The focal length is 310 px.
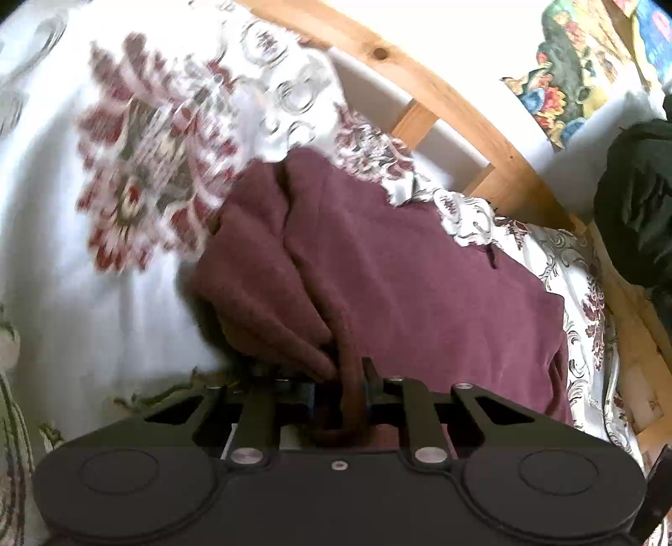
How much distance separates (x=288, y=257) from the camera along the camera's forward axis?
167 mm

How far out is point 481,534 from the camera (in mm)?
35

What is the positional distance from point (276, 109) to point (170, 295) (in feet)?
0.741

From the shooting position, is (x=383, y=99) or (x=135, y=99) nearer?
(x=135, y=99)

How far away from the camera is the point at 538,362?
32.6cm

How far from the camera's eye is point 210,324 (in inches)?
6.15

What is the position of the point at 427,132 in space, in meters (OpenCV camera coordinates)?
(0.131, -0.234, 0.416)

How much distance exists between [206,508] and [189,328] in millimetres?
119

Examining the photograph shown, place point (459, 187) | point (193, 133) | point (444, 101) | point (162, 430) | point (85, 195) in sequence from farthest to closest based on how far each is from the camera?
point (459, 187)
point (444, 101)
point (193, 133)
point (85, 195)
point (162, 430)

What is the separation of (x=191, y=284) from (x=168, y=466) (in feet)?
0.384

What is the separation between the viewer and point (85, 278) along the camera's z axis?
0.101 m

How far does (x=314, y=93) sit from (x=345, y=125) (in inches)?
2.36

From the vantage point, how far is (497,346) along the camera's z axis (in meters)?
0.284

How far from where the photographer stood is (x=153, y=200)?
0.147m

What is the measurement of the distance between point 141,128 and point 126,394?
139mm

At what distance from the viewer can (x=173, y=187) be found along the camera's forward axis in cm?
16.2

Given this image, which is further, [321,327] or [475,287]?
[475,287]

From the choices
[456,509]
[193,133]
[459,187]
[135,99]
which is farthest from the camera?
[459,187]

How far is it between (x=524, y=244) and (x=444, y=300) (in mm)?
322

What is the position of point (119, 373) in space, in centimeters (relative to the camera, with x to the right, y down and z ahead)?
(-9.3, 3.6, 10.6)

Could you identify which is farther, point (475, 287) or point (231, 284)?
point (475, 287)

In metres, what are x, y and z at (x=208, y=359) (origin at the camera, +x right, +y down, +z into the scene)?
(-0.066, 0.035, 0.147)

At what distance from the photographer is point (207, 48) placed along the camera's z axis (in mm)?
183
